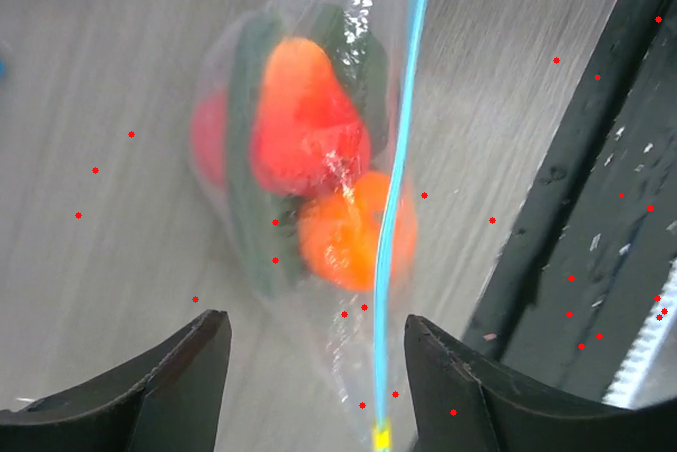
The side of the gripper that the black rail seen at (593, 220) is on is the right.
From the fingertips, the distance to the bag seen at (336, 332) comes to 0.235 m.
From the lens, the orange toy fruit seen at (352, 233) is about 0.252 m away.
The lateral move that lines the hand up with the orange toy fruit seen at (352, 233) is 0.020 m to the right.
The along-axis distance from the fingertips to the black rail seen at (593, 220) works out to 0.186 m.
